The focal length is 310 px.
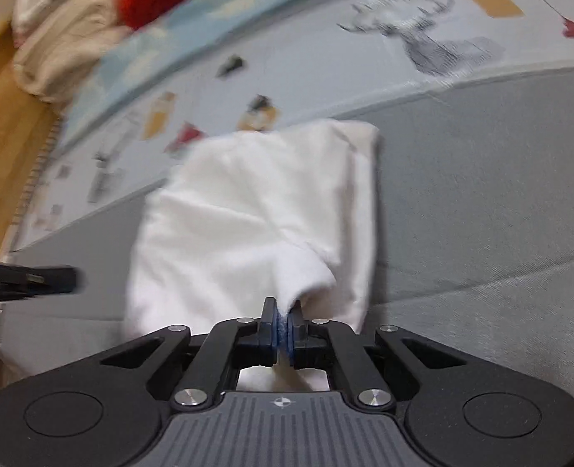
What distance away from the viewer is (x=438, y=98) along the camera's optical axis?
0.273 meters

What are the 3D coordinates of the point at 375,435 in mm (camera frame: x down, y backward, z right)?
(36, -47, 16)

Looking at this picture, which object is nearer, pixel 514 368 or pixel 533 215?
pixel 514 368

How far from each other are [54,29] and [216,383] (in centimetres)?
122.7

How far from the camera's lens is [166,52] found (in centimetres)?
65.4

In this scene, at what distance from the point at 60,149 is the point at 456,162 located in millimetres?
1146

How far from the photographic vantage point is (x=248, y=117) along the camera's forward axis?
401 mm

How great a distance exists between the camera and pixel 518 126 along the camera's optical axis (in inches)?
8.68

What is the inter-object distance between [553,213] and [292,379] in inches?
8.98

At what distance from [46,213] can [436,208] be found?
0.931 metres

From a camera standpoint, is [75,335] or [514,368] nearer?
[514,368]

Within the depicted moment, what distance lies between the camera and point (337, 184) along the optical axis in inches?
8.30

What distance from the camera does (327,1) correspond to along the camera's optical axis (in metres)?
0.456

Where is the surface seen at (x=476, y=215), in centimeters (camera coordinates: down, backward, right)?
(-1.4, -21.6, 14.9)

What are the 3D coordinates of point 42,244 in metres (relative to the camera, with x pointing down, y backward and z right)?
(0.028, -0.634, -0.630)

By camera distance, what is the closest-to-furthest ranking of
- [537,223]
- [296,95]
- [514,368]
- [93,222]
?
[514,368] → [537,223] → [296,95] → [93,222]

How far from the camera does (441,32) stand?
30.6 centimetres

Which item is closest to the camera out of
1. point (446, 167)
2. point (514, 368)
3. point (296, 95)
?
point (514, 368)

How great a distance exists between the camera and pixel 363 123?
0.287 m

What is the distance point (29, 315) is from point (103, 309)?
1.256 ft

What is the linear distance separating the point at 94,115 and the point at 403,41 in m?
0.848

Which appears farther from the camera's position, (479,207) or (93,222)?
(93,222)

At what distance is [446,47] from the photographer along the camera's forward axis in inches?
11.59
